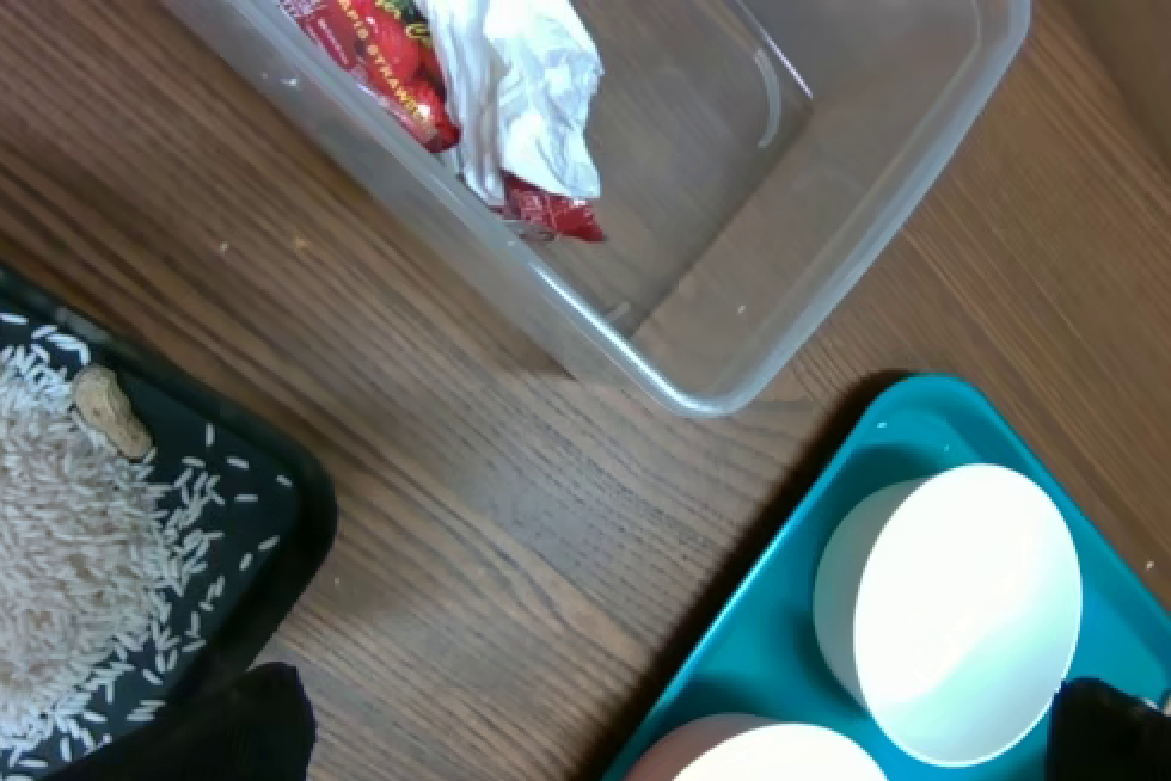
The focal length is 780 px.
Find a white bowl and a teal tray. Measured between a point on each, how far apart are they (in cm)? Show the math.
White bowl: pixel (947, 600), depth ≈ 34.3 cm
Teal tray: pixel (930, 428), depth ≈ 35.2 cm
Offset across the image ≈ 7.6 cm
Depth offset = 35.2 - 34.3 = 0.9 cm
Straight-line distance = √(offset across the image² + depth offset²) = √(7.6² + 0.9²) = 7.7 cm
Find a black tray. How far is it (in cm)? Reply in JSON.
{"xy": [292, 514], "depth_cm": 24.1}
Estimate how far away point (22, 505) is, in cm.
21.1
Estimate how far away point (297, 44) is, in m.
0.16
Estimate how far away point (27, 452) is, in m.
0.21
